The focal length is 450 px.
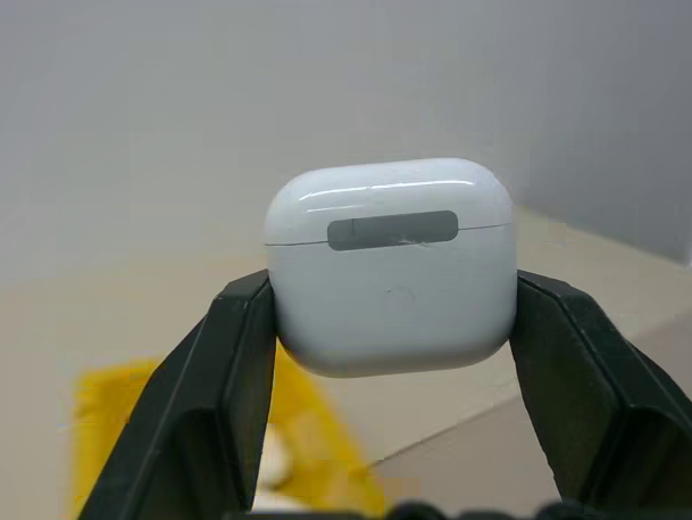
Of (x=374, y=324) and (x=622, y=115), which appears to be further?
(x=622, y=115)

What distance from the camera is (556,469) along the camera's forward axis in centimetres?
7.4

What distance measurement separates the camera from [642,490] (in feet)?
0.20

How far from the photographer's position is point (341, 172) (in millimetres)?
88

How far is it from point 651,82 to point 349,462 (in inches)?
37.02

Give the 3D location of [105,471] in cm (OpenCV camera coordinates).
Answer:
(-3.1, 2.7, 5.7)

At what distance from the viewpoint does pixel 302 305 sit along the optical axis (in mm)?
86

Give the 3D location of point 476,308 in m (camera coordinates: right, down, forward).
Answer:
(0.025, 0.009, 0.085)

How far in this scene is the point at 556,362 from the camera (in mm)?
75

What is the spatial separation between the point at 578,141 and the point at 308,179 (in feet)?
2.90

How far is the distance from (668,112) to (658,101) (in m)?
0.03

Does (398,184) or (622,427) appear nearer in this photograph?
(622,427)

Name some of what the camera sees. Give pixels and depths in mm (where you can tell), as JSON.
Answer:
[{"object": "yellow bin", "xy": [109, 430]}, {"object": "white case", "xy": [390, 264], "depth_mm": 84}]

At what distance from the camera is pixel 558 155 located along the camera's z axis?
821 millimetres

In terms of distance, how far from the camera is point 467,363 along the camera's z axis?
0.09 meters

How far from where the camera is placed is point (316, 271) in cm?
8.4

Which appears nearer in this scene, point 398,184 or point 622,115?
point 398,184
